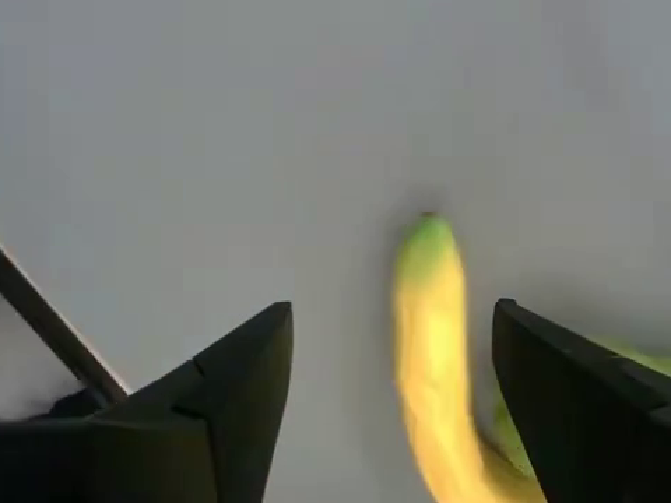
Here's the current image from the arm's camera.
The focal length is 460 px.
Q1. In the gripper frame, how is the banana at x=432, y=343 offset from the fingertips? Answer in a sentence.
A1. It's 25 millimetres to the right, 65 millimetres down and 97 millimetres forward in the gripper's frame.

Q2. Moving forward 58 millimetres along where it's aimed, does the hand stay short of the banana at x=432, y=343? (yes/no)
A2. yes

